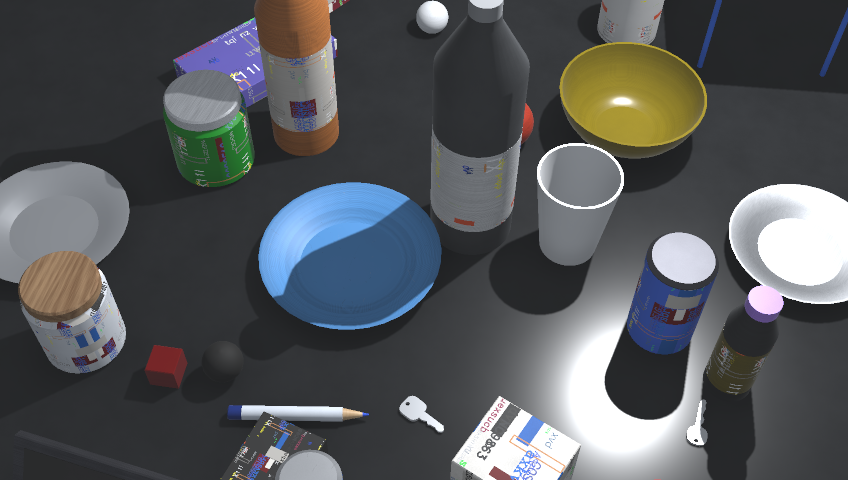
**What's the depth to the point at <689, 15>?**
It's about 134.1 cm away.

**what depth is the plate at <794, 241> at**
111.7 cm.

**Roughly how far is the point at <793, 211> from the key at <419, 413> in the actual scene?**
Estimated: 47.6 cm.

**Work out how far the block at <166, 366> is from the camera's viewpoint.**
About 99.1 cm from the camera.

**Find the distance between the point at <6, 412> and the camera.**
Its depth is about 99.2 cm.

